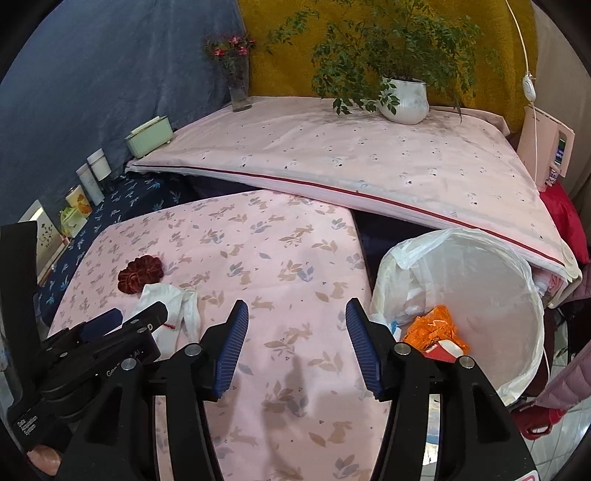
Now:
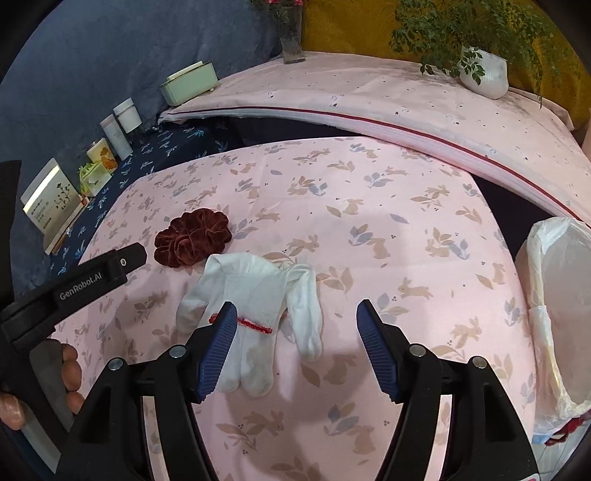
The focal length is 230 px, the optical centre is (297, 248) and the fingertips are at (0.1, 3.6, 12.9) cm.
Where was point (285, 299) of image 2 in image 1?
[182, 310]
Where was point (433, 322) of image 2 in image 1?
[271, 326]
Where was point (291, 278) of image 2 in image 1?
[185, 298]
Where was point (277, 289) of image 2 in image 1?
[177, 303]
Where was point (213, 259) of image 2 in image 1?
[146, 287]
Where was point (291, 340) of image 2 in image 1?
[186, 335]
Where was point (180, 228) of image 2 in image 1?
[133, 268]
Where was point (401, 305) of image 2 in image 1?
[251, 314]
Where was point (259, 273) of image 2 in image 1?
[172, 296]
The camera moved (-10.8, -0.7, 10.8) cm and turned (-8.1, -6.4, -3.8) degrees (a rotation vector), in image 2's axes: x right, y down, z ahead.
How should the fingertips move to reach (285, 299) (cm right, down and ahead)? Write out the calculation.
Same point in image 1: (182, 310)
Lens distortion: too large to triangulate
Estimated depth: about 16.5 cm
Right of the camera = (x - centre x) * depth / focal length = (285 - 297) * 16.5 / 230 = -0.9 cm
Down from the camera = (y - centre y) * depth / focal length = (299 - 248) * 16.5 / 230 = 3.7 cm
From the fingertips = (right, down, depth) - fingertips = (-0.9, 3.7, 16.5) - (0.1, 3.6, 12.9) = (-1.0, 0.1, 3.6) cm
Between the fingers? no
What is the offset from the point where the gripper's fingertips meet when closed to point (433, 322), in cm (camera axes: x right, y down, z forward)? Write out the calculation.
Same point in image 1: (271, 326)
Lens distortion: too large to triangulate
Estimated depth: about 14.3 cm
Right of the camera: about 10.2 cm
Down from the camera: about 5.5 cm
From the fingertips = (right, down, depth) - fingertips = (10.2, 5.5, 14.3) - (0.1, 3.6, 12.9) = (10.1, 1.9, 1.4) cm
Between the fingers? no
